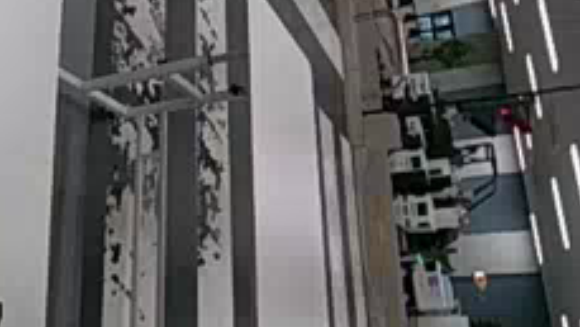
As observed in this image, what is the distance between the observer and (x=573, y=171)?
8180 mm

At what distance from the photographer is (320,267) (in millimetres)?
1668

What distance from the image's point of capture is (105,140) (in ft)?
6.326

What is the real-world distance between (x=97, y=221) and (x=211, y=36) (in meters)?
1.489

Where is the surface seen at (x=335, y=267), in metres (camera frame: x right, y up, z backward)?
(0.382, -0.923, -5.098)

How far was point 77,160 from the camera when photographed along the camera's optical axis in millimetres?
1764

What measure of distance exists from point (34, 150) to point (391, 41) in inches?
329.25

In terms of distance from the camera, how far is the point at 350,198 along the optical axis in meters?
6.188

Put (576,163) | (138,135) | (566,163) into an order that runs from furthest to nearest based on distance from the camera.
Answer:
(566,163) > (576,163) > (138,135)

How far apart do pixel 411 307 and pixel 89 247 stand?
26.159ft

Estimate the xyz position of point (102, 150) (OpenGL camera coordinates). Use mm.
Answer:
(-676, 44, -1910)

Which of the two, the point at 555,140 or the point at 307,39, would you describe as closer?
the point at 307,39

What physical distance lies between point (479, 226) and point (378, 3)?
6.728m

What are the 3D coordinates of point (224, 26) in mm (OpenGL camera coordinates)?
(-395, 813, -3211)

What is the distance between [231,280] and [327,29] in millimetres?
4048

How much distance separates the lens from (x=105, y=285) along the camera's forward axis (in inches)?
72.35

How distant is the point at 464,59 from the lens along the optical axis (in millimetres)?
12493

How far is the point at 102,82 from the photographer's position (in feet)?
5.504

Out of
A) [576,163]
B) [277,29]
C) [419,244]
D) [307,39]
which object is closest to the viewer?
[277,29]

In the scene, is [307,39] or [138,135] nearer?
[138,135]

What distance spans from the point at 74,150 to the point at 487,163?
11247 millimetres

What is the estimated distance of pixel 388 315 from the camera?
21.503ft
